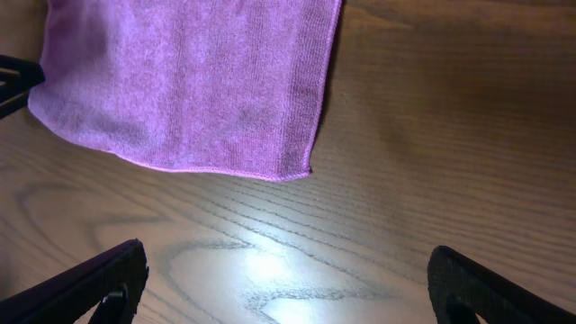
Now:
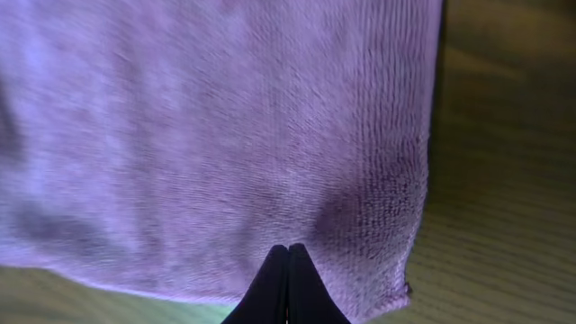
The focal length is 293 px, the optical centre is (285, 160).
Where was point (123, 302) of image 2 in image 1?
[189, 199]
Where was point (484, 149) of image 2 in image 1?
[393, 67]
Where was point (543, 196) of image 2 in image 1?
[425, 87]
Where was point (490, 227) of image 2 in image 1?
[401, 108]
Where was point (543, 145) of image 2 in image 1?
[420, 61]
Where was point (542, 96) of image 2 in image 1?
[416, 37]
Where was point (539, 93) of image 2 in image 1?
[415, 35]
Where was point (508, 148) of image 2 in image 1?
[404, 64]
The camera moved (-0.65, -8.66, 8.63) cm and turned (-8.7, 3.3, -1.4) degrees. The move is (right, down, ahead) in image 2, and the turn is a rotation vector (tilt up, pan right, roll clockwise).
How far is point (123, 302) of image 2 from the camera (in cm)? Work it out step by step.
Same point in image 1: (189, 199)
Lens distortion: small
Corrected for the turn = (189, 199) rotated by (8.7, -3.3, 1.4) degrees = (170, 152)
Shift in y = 152 - 302 = -150 px
Pixels from centre = 152 - 160 = -8 px
Depth = (focal length · move down - pixels from centre · move ahead) / shift = (293 · (-8.66) - (-8) · 8.63) / (-150) = (-2537.38 - (-69.04)) / (-150) = -2468.34 / (-150) = 16.5 cm
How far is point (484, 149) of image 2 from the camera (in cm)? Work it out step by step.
Same point in image 1: (393, 67)
Lens distortion: small
Corrected for the turn = (393, 67) rotated by (8.7, -3.3, 1.4) degrees = (383, 20)
Shift in y = 20 - 149 = -129 px
Pixels from centre = 20 - 160 = -140 px
Depth = (focal length · move down - pixels from centre · move ahead) / shift = (293 · (-8.66) - (-140) · 8.63) / (-129) = (-2537.38 - (-1208.2)) / (-129) = -1329.18 / (-129) = 10.3 cm
